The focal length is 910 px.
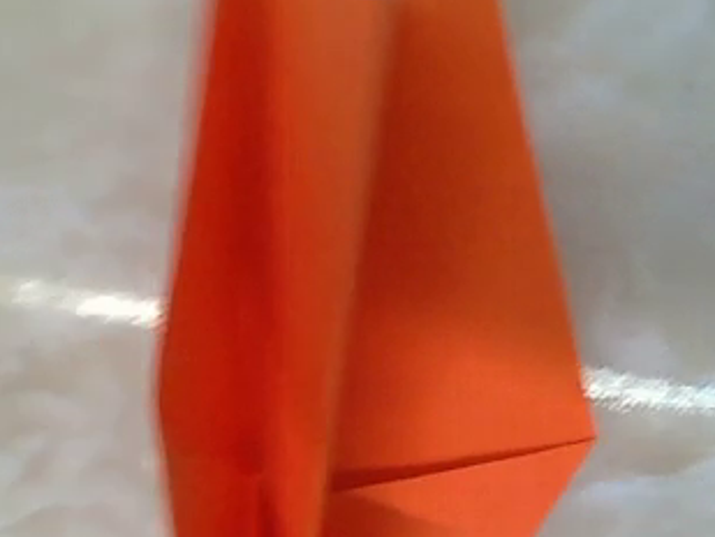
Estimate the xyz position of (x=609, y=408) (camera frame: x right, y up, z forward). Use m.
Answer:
(0.052, -0.029, 0.188)

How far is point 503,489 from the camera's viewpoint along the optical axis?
18.6 centimetres

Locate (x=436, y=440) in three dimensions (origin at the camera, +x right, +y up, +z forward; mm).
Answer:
(16, -36, 186)

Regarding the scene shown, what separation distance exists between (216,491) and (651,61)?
0.126 m

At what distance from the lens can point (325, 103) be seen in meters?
0.186

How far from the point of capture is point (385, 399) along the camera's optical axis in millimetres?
186

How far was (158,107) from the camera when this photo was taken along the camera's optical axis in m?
0.187

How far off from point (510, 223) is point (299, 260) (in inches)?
1.72

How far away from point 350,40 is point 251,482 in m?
0.093

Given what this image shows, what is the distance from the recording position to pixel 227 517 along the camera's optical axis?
0.609ft

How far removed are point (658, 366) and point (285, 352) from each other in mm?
77

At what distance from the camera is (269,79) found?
0.186 meters

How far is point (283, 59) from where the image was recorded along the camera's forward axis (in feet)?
0.610

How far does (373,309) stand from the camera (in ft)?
0.610

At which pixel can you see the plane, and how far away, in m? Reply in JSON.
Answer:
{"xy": [364, 341], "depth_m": 0.186}
